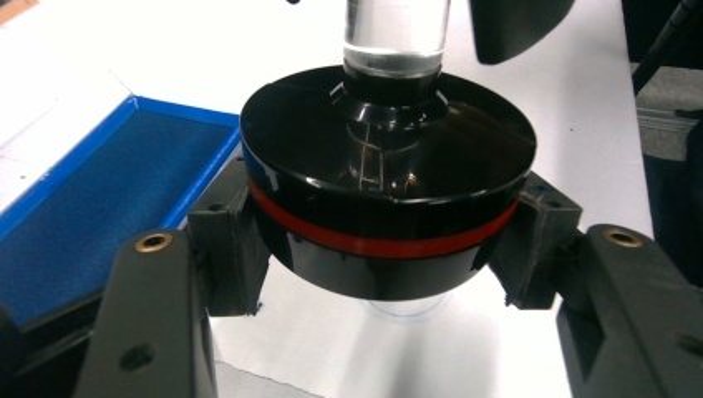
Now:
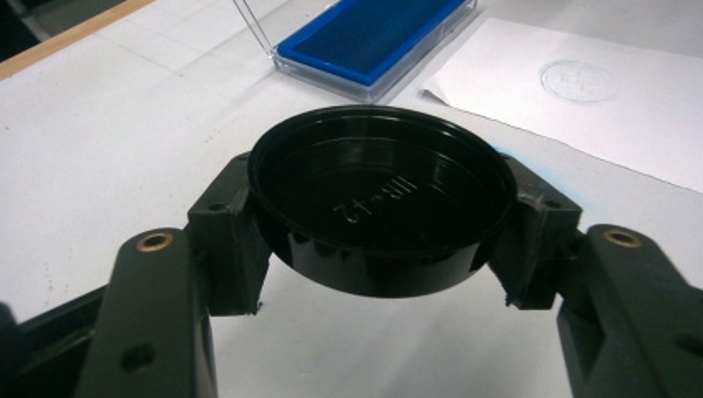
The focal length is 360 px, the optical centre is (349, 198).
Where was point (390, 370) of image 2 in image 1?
out of view
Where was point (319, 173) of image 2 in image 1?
moved
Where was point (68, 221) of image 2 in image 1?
out of view
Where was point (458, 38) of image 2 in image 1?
hidden
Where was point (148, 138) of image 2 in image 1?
out of view
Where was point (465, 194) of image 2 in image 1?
moved
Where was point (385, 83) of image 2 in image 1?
hidden
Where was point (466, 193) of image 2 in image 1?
moved
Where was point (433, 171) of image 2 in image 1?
moved
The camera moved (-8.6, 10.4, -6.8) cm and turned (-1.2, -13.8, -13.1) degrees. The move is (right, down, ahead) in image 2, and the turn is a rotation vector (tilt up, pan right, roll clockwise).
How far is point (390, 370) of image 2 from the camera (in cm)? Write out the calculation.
In image 1: out of view, so can't triangulate
Estimated depth ≈ 13.0 cm
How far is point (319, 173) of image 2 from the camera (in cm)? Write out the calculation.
In image 1: it moved, so can't triangulate
Estimated depth ≈ 8.6 cm
